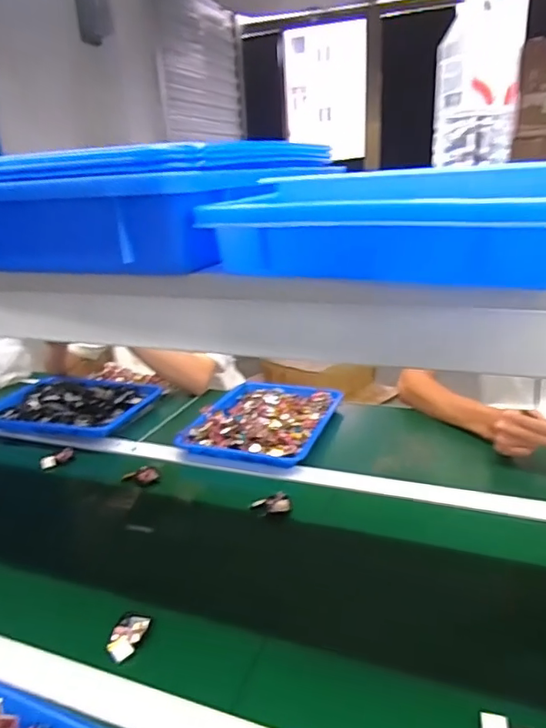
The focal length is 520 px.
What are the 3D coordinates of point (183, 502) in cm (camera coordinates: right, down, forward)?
(-22.8, 35.3, 133.3)

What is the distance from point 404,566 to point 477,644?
0.736ft

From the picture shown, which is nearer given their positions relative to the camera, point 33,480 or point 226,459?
point 226,459

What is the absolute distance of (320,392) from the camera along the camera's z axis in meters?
1.111

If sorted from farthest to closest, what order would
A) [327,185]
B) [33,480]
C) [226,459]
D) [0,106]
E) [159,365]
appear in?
[0,106]
[33,480]
[159,365]
[226,459]
[327,185]

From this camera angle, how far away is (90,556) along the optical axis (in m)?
1.303

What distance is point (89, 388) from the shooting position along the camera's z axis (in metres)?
1.118

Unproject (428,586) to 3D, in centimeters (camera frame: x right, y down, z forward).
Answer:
(38.0, 54.3, 127.8)

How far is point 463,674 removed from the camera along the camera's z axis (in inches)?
46.90

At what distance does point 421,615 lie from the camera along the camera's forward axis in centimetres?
126.6

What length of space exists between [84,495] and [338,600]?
27.32 inches

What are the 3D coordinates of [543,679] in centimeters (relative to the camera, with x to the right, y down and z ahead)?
(57.1, 66.5, 110.6)

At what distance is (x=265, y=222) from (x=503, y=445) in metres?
0.684

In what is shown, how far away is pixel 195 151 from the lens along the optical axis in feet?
1.073

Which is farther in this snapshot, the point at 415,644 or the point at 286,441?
the point at 415,644

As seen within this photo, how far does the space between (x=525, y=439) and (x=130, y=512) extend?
898 millimetres

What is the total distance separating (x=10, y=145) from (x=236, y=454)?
1.985 m

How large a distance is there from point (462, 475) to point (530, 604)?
51.0cm

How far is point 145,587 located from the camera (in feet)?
4.354

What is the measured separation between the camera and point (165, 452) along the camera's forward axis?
3.086ft

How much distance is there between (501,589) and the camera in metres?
1.211

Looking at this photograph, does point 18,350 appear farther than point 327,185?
Yes

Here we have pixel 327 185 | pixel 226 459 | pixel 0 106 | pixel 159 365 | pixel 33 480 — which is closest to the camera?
pixel 327 185
